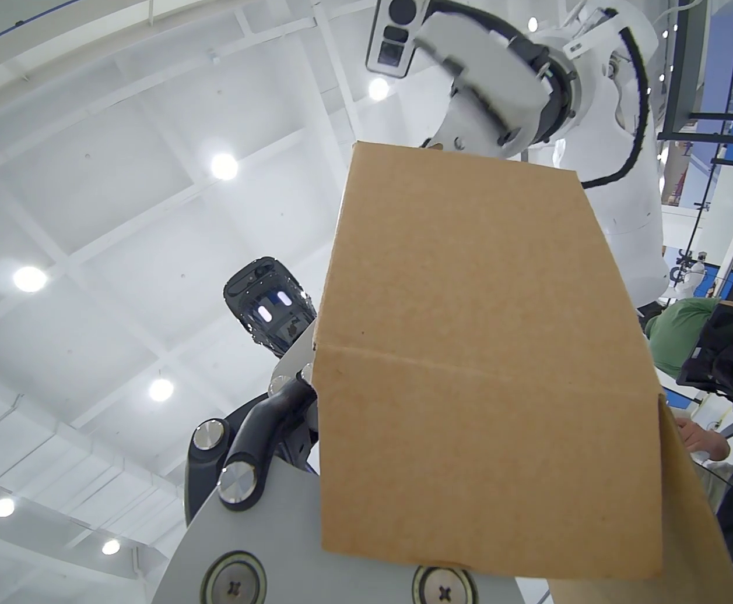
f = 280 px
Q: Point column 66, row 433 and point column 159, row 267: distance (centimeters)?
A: About 270.1 centimeters
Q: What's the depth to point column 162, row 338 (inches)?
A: About 146.6 inches
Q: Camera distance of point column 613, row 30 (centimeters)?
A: About 14.3 centimeters
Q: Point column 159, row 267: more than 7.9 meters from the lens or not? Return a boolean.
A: False
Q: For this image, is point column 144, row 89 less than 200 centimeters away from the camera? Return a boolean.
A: False
